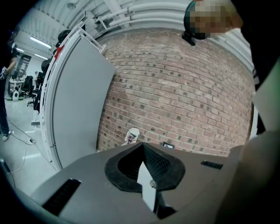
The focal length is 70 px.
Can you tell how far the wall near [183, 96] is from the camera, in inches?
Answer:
It's 21.2 inches away.
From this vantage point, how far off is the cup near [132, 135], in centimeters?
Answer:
Roughly 52.7 centimeters.
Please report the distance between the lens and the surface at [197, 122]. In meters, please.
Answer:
It's about 0.500 meters away.
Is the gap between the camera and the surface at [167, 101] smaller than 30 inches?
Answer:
Yes.
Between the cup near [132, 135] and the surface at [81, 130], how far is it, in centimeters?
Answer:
Estimated: 48.0 centimeters.
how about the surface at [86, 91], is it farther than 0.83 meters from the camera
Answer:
No.
